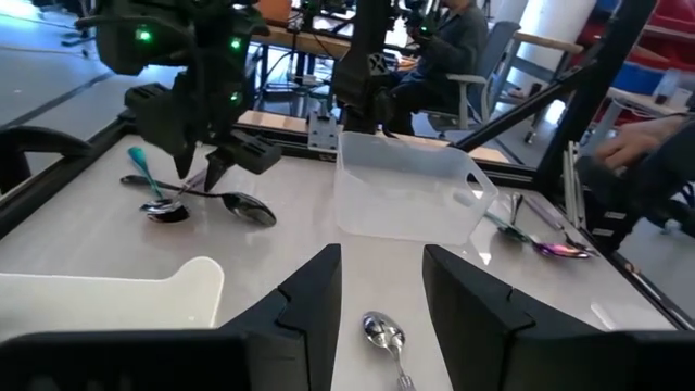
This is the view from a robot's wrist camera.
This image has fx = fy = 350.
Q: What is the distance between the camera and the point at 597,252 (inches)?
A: approx. 21.5 inches
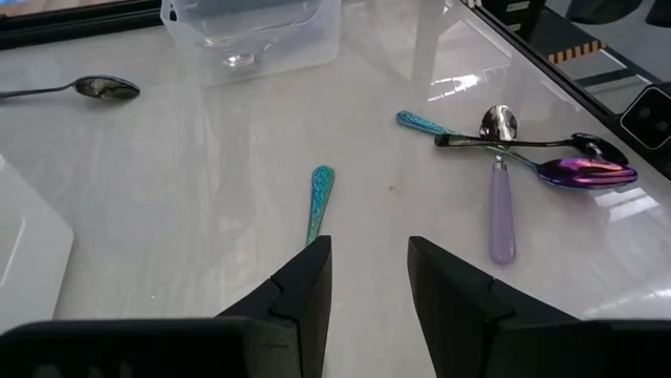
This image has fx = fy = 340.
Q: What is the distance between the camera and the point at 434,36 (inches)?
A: approx. 19.9 inches
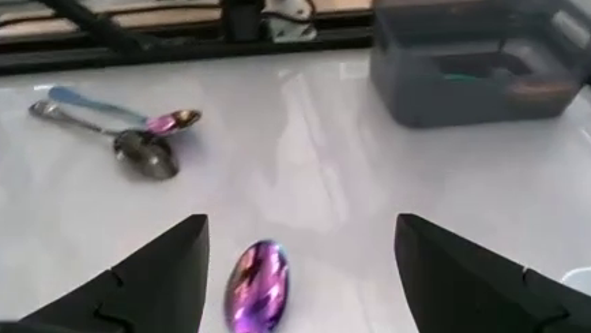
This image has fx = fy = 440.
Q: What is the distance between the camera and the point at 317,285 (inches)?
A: approx. 12.5 inches
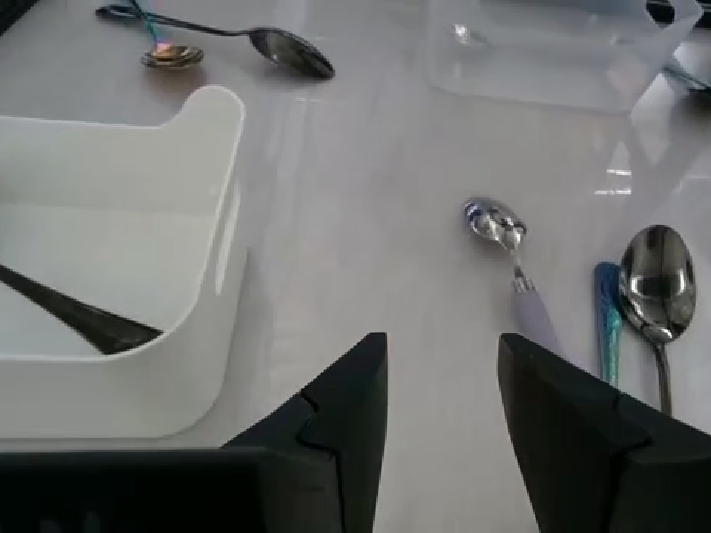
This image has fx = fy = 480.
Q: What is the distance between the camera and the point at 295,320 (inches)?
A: approx. 9.9 inches
